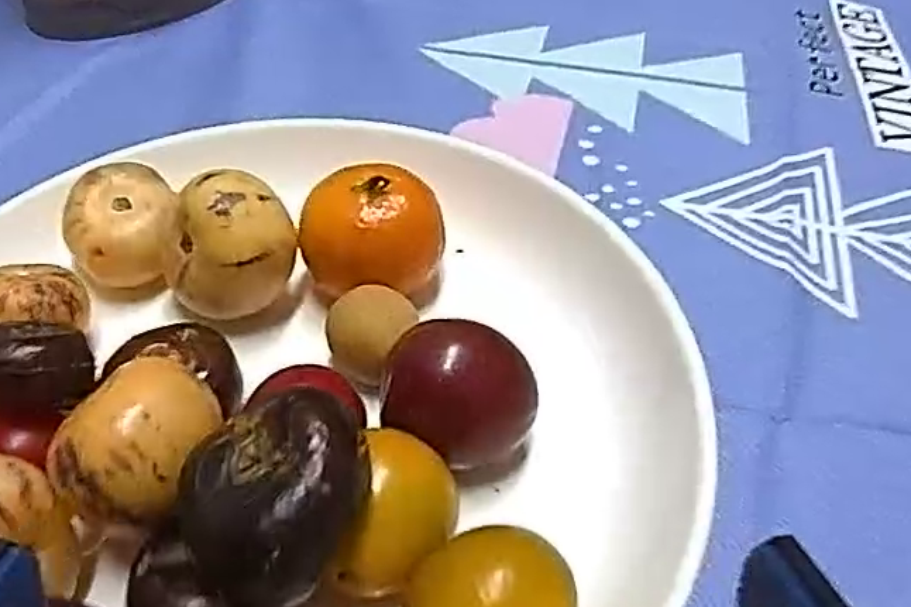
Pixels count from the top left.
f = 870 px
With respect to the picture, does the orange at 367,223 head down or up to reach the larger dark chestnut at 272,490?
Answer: Down.
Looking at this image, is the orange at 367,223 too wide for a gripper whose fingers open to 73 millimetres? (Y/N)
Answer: N.
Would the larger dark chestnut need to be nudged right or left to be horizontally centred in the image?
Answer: Right.
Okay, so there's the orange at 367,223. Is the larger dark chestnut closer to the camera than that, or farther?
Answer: Closer.
